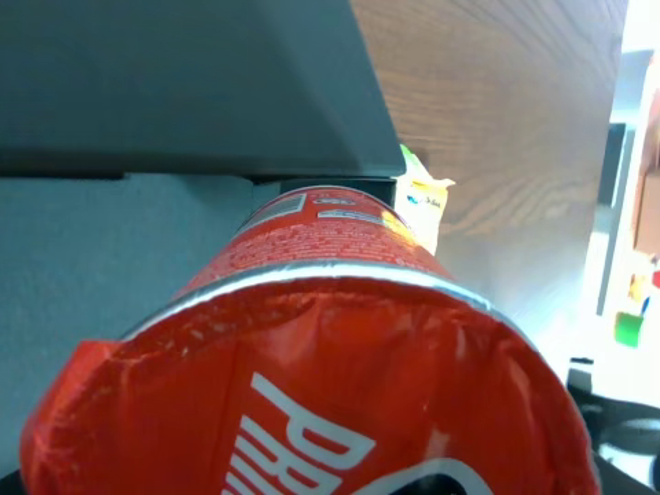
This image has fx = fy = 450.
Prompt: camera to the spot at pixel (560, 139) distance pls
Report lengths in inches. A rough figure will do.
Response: Approximately 23 inches

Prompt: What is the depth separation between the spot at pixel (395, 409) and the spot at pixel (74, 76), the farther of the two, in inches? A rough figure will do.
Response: Approximately 2 inches

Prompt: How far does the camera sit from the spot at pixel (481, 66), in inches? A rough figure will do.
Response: Approximately 16 inches

